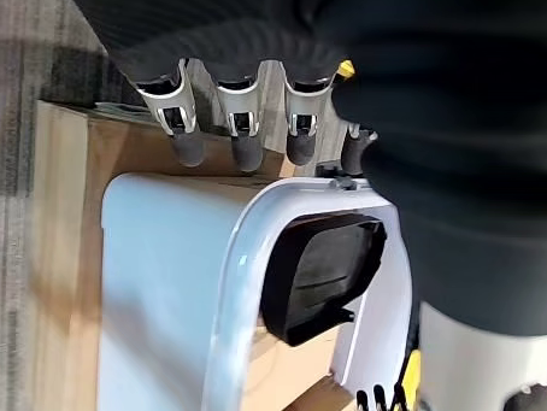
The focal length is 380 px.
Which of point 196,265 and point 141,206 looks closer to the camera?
point 196,265

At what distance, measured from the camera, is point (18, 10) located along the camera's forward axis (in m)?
0.46

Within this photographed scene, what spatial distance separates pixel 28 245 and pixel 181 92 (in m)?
0.50

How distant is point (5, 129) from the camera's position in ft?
1.54

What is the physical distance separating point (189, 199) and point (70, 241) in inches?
7.70

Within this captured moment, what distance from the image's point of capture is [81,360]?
16.97 inches

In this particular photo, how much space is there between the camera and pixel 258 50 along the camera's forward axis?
0.09 m

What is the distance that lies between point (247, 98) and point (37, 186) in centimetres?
43.5

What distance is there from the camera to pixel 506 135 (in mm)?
50

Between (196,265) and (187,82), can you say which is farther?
(196,265)

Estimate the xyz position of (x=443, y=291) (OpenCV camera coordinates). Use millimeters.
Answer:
(30, 15, 65)

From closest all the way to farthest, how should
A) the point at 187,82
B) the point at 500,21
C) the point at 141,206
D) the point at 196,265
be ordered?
the point at 500,21, the point at 187,82, the point at 196,265, the point at 141,206

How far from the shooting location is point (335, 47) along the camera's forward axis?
68 millimetres

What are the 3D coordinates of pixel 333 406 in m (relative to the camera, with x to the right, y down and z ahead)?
(0.080, 0.272, 0.485)

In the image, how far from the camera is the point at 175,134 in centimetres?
15.9

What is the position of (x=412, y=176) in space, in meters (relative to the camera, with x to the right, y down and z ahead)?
(0.023, -0.005, 0.063)

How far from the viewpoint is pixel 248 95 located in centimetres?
15.0

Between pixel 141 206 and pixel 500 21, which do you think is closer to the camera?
pixel 500 21

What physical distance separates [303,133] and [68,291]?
0.37 meters

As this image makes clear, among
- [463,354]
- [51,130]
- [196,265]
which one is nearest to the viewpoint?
[463,354]

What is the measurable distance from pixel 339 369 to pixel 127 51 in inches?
20.69

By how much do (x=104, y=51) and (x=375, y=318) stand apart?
0.52m

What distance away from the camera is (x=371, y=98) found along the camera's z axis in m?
0.06
